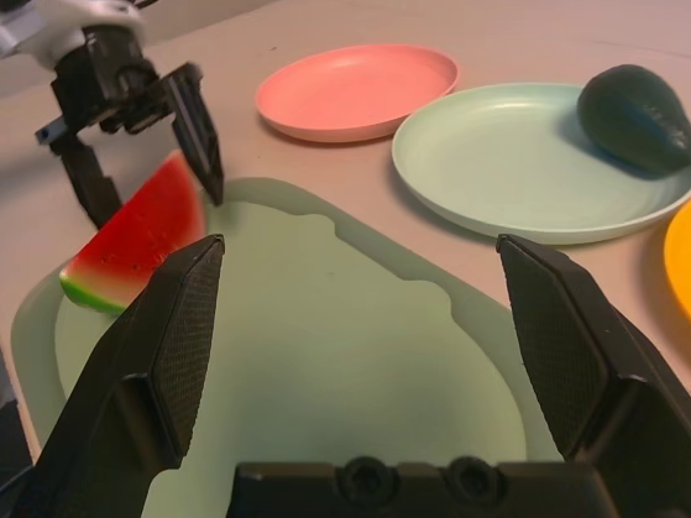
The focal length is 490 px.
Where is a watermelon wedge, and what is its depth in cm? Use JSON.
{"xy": [162, 218], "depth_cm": 30.2}
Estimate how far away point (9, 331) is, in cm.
29.8
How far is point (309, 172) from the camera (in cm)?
39.3
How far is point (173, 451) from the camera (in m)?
0.089
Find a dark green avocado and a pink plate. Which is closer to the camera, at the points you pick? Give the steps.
Dark green avocado: at (632, 115), depth ≈ 30.3 cm
Pink plate: at (344, 94), depth ≈ 48.3 cm
Compare the depths: 30.3 < 48.3
Answer: dark green avocado
